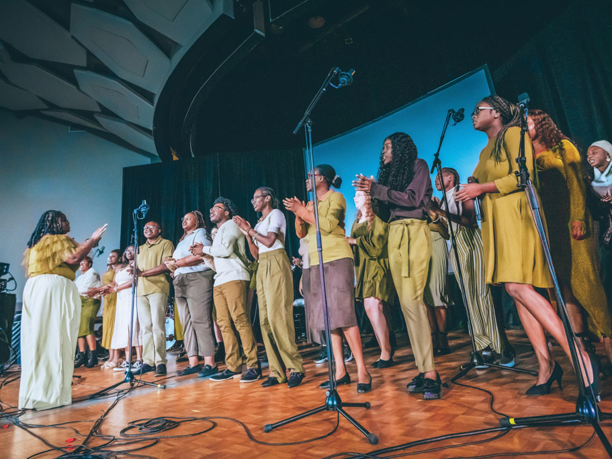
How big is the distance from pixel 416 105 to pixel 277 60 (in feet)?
8.00

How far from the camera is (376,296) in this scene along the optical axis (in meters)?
3.18

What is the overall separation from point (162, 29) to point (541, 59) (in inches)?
203

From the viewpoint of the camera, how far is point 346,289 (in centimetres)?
271

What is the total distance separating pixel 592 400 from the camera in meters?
1.40

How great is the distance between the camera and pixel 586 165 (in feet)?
12.3

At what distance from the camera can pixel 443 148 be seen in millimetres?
5651

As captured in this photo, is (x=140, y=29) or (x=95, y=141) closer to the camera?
(x=140, y=29)

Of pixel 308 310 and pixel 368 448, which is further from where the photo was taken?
pixel 308 310

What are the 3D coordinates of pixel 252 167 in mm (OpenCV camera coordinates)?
(-1201, -1414, 8523)

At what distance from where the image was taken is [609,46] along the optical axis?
4.01 metres

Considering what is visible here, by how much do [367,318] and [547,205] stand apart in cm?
485

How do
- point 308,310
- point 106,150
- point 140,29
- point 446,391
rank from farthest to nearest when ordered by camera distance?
point 106,150 > point 140,29 > point 308,310 > point 446,391

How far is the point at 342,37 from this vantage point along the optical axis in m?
5.15

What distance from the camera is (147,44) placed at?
5.93 m

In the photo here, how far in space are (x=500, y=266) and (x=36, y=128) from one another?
410 inches

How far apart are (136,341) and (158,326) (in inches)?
22.3

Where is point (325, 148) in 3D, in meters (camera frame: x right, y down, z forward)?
(0.41, -1.70, 7.94)

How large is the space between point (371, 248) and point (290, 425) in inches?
63.1

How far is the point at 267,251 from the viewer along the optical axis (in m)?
3.17

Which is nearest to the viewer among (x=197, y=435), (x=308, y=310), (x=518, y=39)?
(x=197, y=435)

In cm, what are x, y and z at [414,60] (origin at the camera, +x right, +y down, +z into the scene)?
(157, -247, 547)

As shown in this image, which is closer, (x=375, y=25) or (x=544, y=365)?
(x=544, y=365)
